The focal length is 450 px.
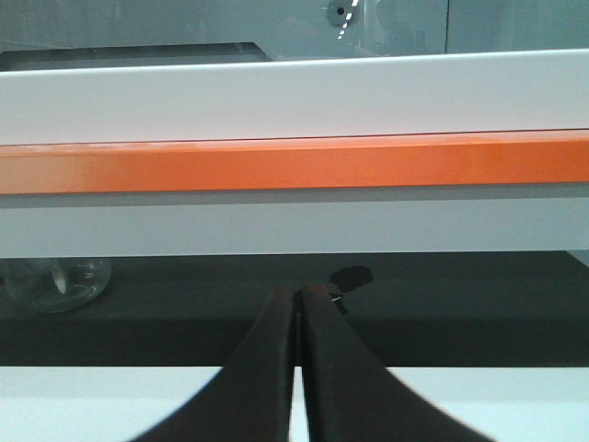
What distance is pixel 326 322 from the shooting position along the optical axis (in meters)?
0.10

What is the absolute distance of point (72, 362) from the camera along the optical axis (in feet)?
1.05

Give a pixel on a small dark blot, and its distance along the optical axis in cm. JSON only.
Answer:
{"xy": [352, 274], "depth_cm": 43.7}

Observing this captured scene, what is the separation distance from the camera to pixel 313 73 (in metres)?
0.22

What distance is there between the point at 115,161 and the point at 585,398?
28.7 cm

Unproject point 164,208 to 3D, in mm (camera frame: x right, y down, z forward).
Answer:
(-66, 2, 233)

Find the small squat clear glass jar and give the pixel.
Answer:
(56,281)

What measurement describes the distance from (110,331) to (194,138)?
201 mm

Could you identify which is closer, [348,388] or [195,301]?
[348,388]

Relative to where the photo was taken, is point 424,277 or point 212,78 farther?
point 424,277

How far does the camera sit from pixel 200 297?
0.40 m

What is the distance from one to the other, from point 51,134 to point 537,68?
240 millimetres

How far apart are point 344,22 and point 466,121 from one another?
0.74 metres

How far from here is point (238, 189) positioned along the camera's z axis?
8.59 inches

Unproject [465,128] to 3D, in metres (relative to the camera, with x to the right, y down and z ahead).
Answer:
(0.083, -0.037, 0.222)

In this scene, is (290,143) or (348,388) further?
(290,143)

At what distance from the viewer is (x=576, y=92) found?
211mm

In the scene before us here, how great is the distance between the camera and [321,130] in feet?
0.75

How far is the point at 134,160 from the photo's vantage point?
0.22m
